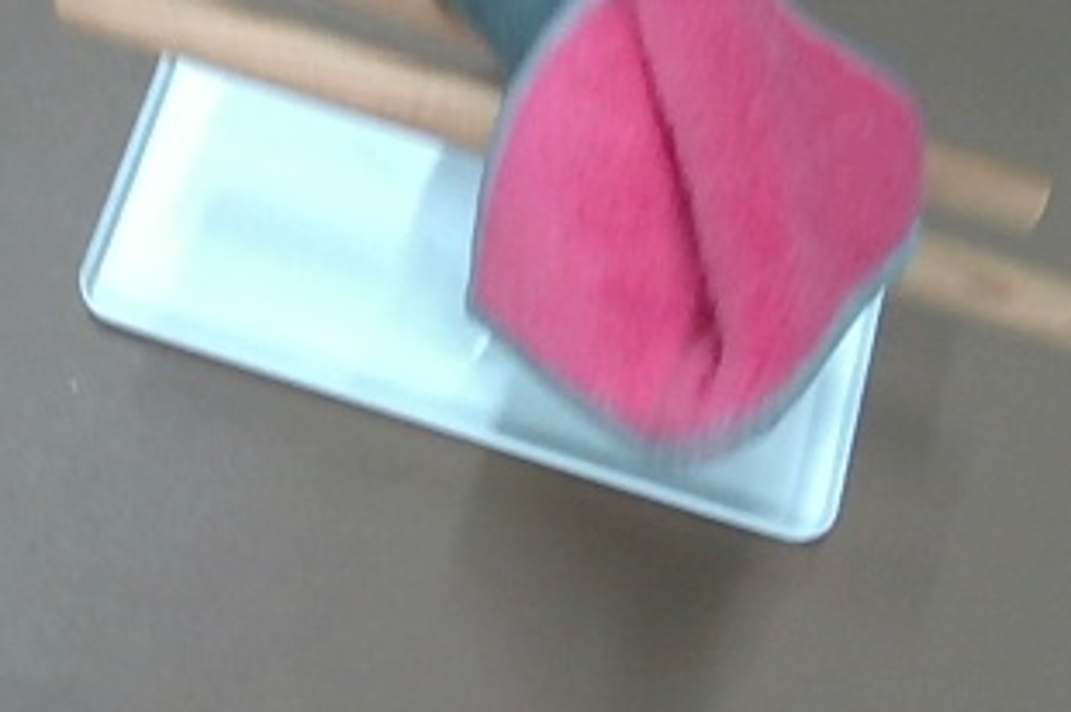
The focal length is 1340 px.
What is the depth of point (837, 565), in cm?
40.4
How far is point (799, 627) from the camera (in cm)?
39.8
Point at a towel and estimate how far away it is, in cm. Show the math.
Position in the image: (703, 178)
Edge pixels: (485, 193), (919, 128)
Size in pixels = sqrt((919 - 485)^2 + (193 - 128)^2) = 439 px
Real size ≈ 7.7 cm
Depth = focal length * real size / size in pixels = 1340 * 7.7 / 439 = 23.5 cm
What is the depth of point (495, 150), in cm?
23.3
